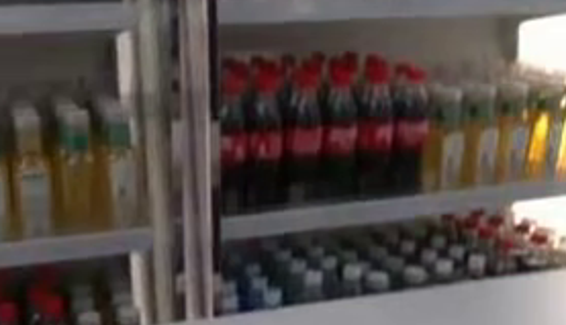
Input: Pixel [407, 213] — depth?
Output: 1.29 m
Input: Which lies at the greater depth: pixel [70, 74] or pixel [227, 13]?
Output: pixel [70, 74]
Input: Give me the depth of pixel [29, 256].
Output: 1.01 m
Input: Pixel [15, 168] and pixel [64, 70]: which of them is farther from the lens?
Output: pixel [64, 70]
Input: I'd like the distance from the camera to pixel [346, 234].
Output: 1.54 m
